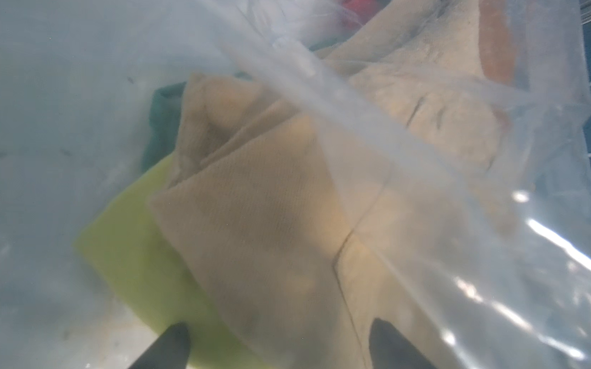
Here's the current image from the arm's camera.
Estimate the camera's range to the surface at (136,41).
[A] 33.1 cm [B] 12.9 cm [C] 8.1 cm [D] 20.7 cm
[B] 12.9 cm

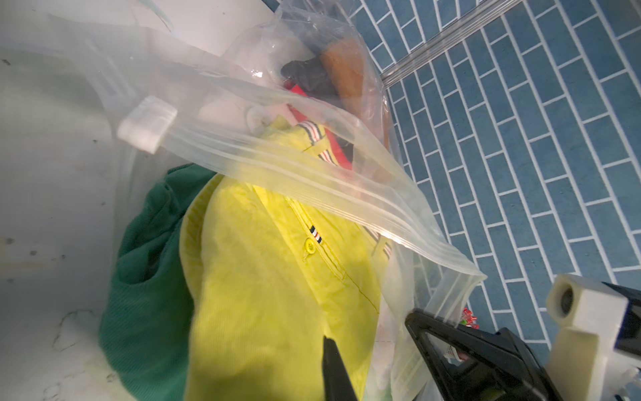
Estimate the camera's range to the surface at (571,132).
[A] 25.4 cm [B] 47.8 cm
[B] 47.8 cm

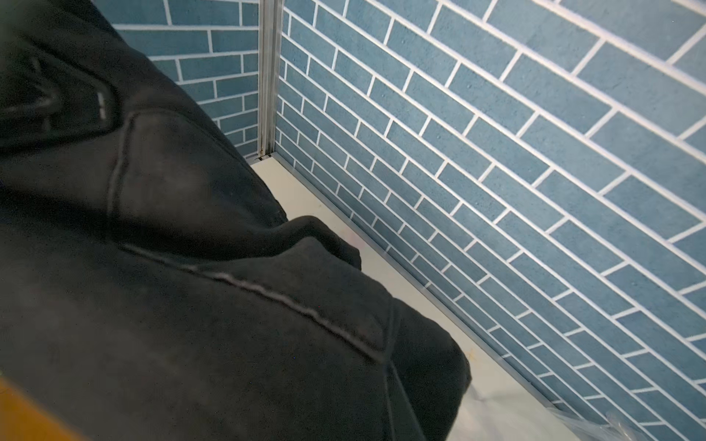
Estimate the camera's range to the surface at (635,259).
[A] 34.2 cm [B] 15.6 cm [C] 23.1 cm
[A] 34.2 cm

